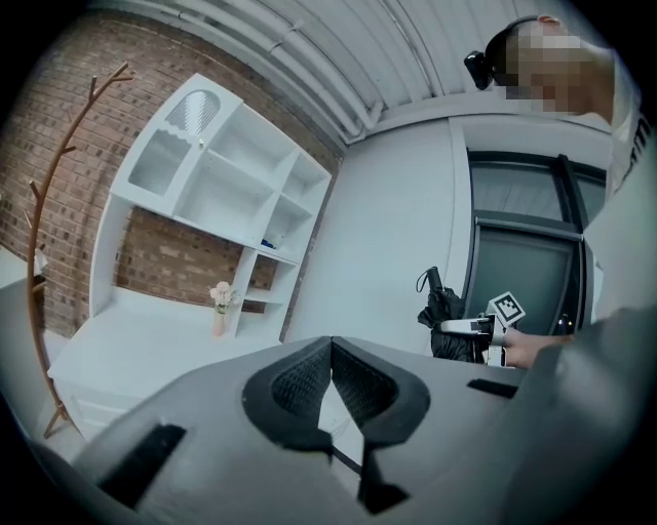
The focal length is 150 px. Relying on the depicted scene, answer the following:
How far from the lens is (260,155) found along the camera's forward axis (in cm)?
83.3

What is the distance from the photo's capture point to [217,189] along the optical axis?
0.711 metres

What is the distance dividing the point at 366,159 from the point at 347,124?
1.178 ft

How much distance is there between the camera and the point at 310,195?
1043 millimetres

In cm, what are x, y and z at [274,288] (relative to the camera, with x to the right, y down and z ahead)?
(-36.5, 18.2, 102.0)

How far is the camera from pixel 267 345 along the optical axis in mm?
781

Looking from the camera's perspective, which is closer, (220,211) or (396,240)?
(220,211)

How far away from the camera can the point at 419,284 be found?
75.6cm

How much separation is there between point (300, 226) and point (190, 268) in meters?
0.735

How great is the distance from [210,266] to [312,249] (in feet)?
2.685

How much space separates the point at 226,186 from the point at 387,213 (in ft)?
3.369

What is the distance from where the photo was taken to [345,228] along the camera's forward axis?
1.208m

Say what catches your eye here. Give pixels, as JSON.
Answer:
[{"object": "marker cube", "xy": [505, 305]}]

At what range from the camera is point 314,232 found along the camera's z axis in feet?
4.503

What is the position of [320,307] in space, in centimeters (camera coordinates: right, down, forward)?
(-5.4, 34.4, 115.1)

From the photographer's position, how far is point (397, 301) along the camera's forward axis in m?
0.810

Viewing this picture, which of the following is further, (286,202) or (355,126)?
(355,126)

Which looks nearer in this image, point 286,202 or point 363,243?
point 286,202
